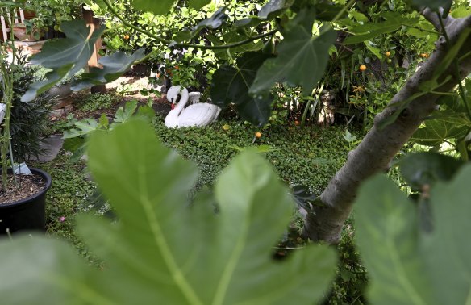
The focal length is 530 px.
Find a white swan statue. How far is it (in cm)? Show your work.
Location: (190, 111)
Opposite edges: (167, 98), (217, 117)
Size in pixels = √((217 - 167)² + (117 - 98)²) = 53 px
Actual size ≈ 38.6 cm
Distance = focal length · actual size / size in pixels = 530 · 38.6 / 53 = 386.0 cm
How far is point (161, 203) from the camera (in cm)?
126.7
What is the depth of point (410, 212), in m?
1.276
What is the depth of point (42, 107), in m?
3.400
